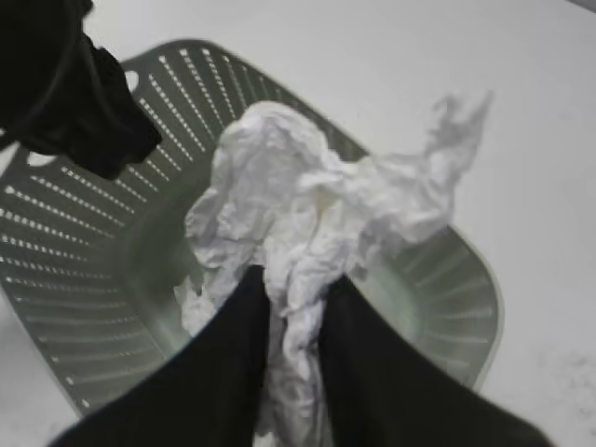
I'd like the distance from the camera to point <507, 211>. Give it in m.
I'd say 0.295 meters.
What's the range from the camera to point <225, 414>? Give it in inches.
2.4 inches from the camera.
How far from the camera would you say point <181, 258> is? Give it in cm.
About 30.5 centimeters.
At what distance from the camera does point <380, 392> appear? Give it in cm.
Roughly 6.7 centimeters from the viewpoint.
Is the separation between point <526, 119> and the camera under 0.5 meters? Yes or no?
Yes.
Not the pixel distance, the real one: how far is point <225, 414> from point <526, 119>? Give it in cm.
About 32.6 centimeters, straight-line.
